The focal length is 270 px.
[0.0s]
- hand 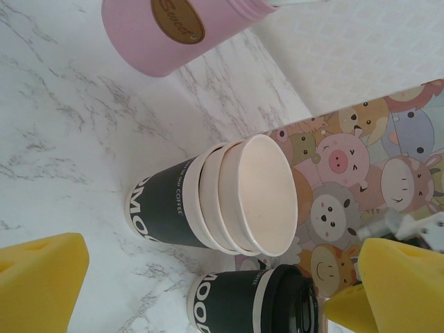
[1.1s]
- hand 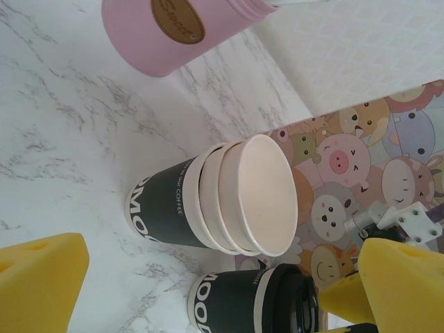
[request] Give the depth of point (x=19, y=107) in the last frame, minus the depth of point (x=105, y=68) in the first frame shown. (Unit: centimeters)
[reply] -6.5 cm
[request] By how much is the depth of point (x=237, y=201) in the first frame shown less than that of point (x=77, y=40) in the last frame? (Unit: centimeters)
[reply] 9.0 cm
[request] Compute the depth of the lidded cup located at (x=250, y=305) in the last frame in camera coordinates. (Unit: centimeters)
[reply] 23.7 cm
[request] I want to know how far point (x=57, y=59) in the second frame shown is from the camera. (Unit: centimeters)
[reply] 23.6 cm
